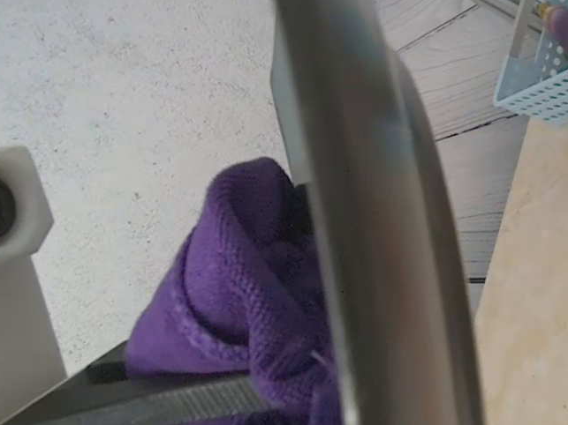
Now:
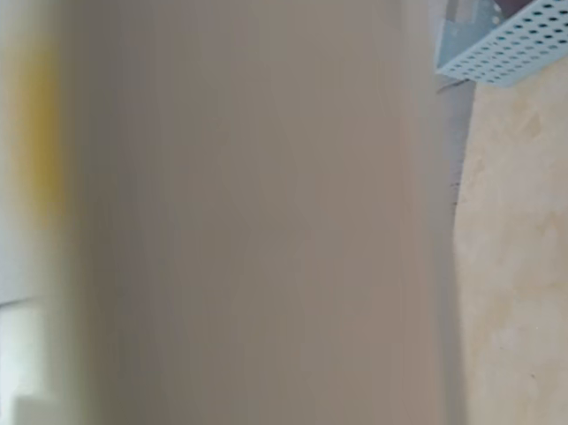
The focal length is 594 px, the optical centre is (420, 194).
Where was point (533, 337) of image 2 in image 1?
[567, 369]
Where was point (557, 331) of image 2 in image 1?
out of view
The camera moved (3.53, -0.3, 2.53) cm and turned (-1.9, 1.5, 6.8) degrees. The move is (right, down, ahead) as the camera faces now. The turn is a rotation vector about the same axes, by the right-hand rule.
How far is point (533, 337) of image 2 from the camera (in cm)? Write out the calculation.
Same point in image 1: (567, 369)
Lens distortion: small, but non-square pixels can throw off triangulation
Depth ≈ 51.3 cm
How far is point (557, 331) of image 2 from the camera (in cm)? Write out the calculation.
Same point in image 1: out of view, so can't triangulate
Depth ≈ 48.2 cm
